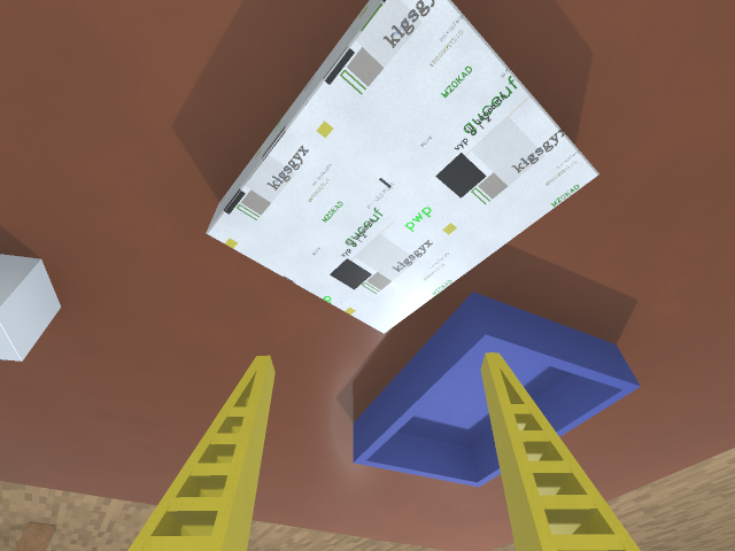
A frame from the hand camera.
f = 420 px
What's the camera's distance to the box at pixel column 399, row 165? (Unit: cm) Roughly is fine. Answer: 18cm
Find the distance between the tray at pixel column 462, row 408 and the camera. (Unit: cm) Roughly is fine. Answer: 36cm
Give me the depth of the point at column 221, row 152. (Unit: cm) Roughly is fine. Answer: 20cm
